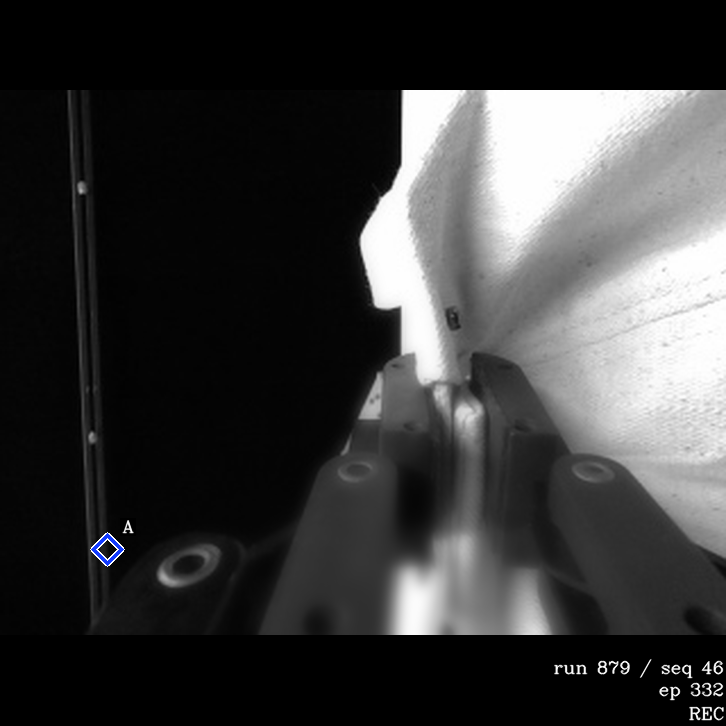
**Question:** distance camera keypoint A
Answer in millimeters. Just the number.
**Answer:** 1105

